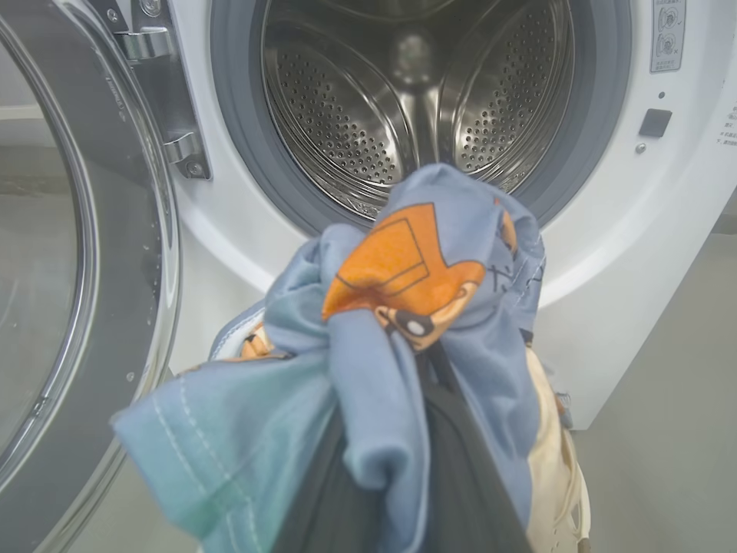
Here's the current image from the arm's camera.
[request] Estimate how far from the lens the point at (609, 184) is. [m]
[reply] 0.320 meters, roughly.
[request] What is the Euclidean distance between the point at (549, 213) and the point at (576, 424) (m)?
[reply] About 0.346 meters, straight-line.
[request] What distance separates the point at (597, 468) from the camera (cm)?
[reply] It's roughly 49.9 centimeters from the lens.
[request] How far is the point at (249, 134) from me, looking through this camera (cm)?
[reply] 31.5 centimeters or so.
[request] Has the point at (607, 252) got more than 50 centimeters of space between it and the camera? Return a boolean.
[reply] false
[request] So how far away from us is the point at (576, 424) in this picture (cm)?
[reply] The camera is 51.6 centimeters from the point at (576, 424).
